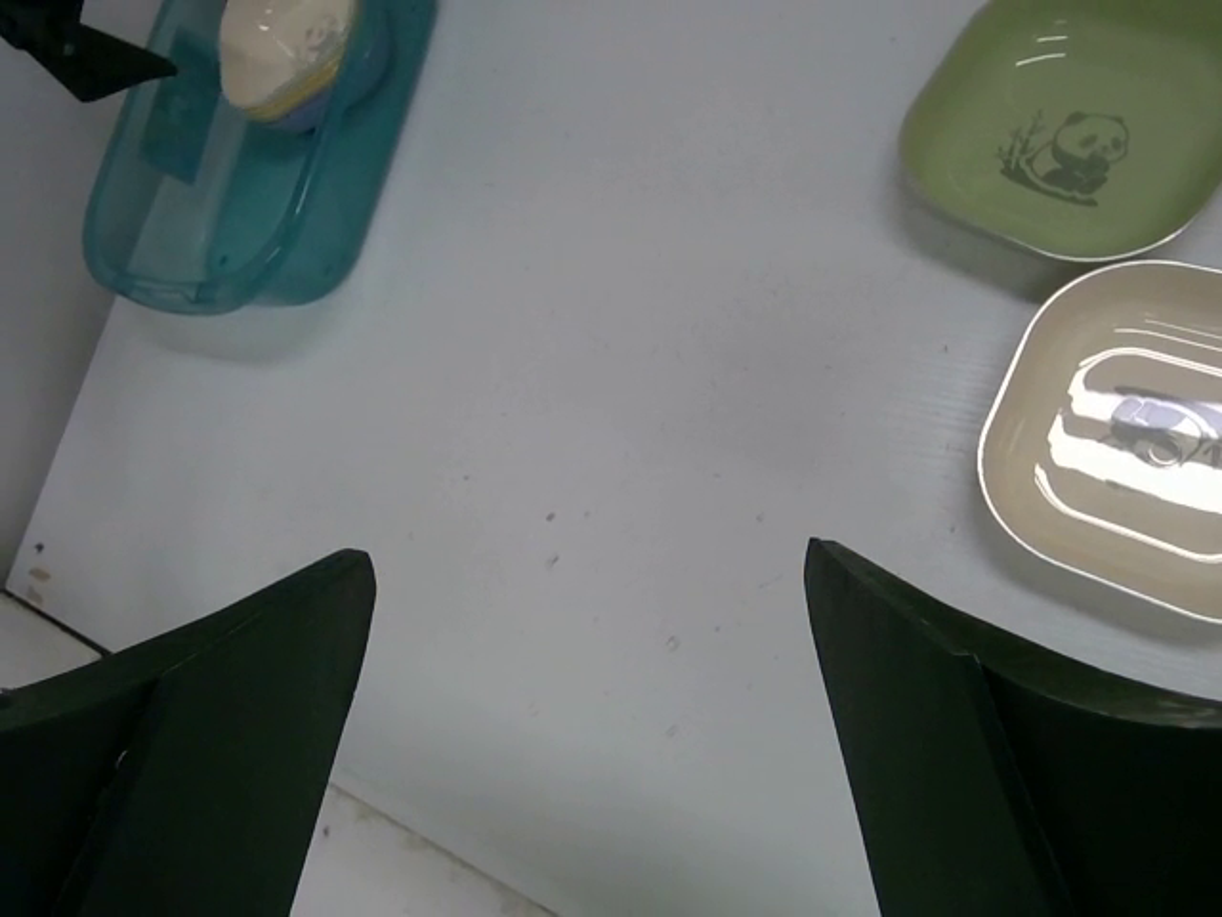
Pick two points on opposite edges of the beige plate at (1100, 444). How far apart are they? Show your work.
True size ≈ 14.4 cm
Edges: (1099, 270), (1099, 579)
Size in the image = 579 − 270 = 309 px
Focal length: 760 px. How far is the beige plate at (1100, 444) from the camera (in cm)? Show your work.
Depth = focal length × true size / size in the image = 760 × 14.4 / 309 = 35.4 cm
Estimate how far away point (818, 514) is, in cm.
39.2
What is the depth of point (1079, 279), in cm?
34.9
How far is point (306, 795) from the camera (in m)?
0.116
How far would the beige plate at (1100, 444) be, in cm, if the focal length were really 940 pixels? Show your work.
Depth = focal length × true size / size in the image = 940 × 14.4 / 309 = 43.8 cm
